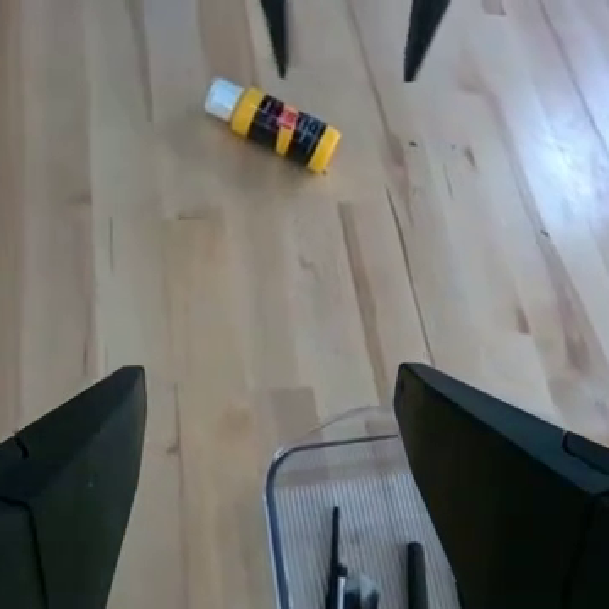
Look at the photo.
3D distance between the yellow paint bottle @ (263, 119) and the cap @ (225, 92) ... 34 millimeters
the yellow paint bottle @ (263, 119) distance to camera ... 394 millimeters
the yellow paint bottle @ (263, 119) tip-to-tip length ... 100 millimeters
